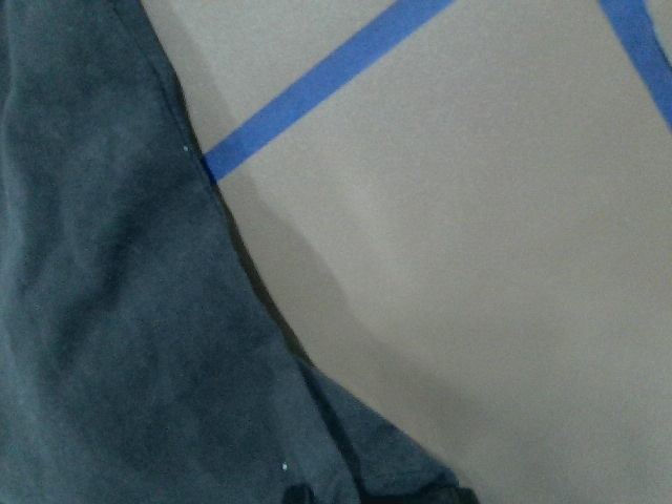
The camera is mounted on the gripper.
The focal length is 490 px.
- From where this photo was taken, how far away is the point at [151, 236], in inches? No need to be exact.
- Approximately 7 in.
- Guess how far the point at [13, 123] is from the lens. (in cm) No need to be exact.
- Approximately 17 cm.
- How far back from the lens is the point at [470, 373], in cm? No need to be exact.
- Approximately 17 cm.
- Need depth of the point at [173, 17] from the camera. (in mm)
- Approximately 157 mm.
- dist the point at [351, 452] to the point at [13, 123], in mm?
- Approximately 161 mm.
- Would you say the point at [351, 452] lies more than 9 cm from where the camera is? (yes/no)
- Yes.
